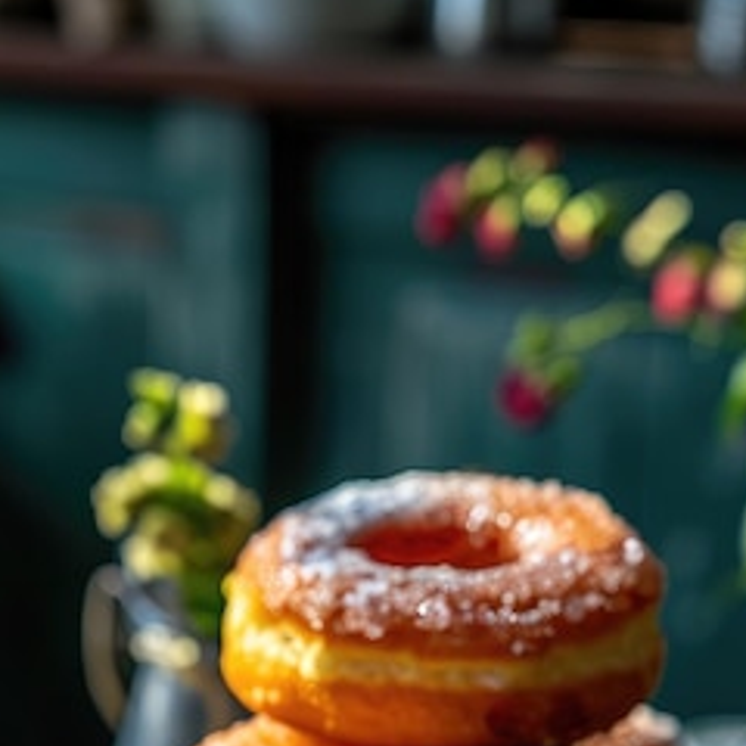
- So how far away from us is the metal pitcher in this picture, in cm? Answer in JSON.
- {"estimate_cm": 98.3}
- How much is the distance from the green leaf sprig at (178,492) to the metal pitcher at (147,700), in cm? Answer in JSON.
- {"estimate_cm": 5.7}
